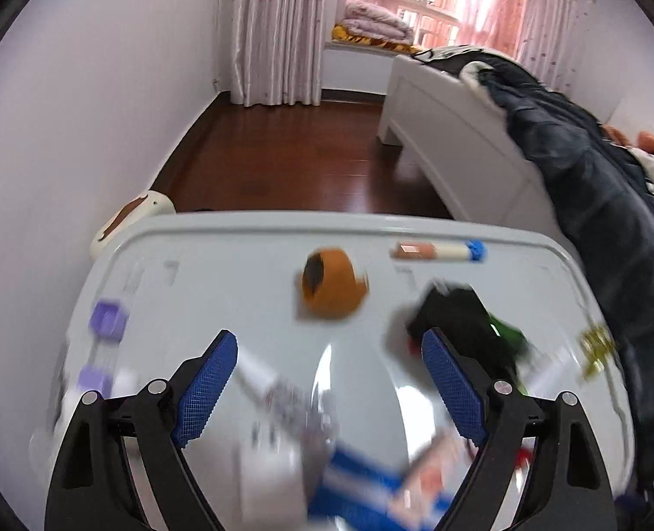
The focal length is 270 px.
The depth of the point at <335, 50> is 131.8 cm.
Looking through the camera, the point at <533, 264> is about 28.1 cm away.
The distance between the lens and the point at <246, 285> is 22.4 cm.
